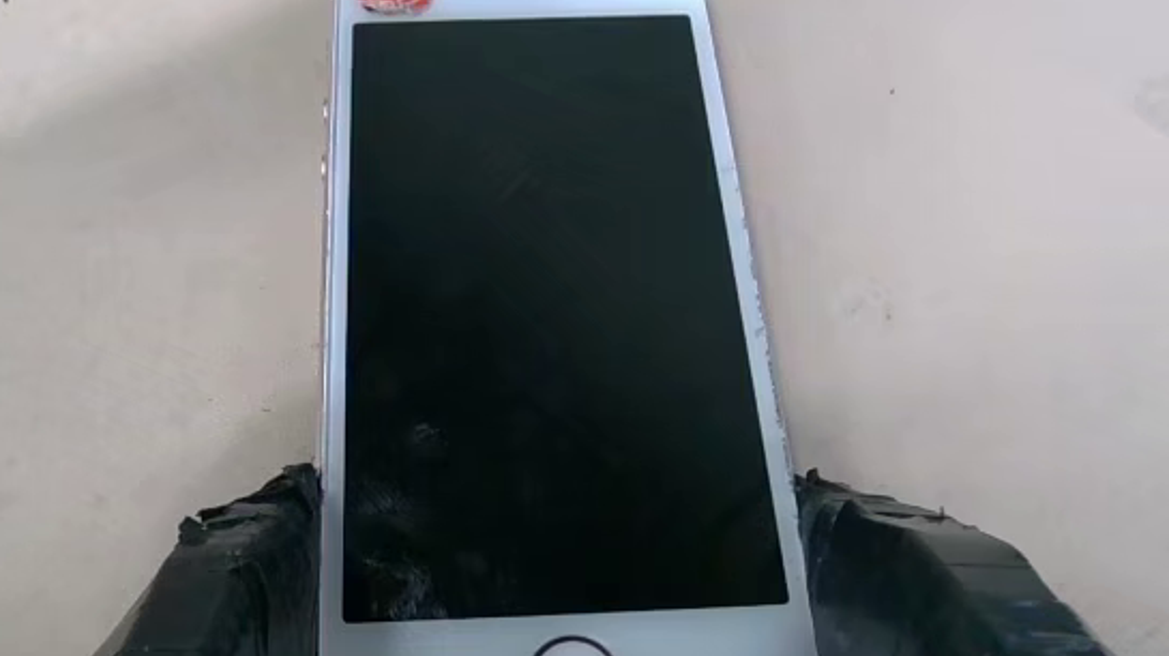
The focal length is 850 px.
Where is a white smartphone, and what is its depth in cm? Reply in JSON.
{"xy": [548, 318], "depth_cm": 10.7}
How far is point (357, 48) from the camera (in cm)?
12.1
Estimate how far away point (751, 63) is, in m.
0.123
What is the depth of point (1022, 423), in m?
0.104
